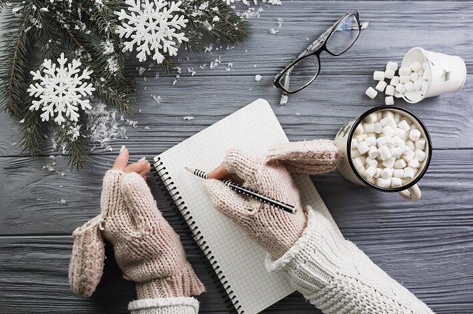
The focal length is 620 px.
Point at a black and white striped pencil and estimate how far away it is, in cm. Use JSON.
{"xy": [249, 193], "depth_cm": 74.6}
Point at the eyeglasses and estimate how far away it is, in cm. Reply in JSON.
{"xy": [312, 54], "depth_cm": 82.0}
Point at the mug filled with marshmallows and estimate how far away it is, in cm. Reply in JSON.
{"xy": [385, 151], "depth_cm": 74.5}
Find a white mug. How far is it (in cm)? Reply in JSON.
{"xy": [357, 177], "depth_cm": 75.8}
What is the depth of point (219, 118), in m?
0.834
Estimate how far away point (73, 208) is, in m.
0.833
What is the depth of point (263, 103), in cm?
82.5
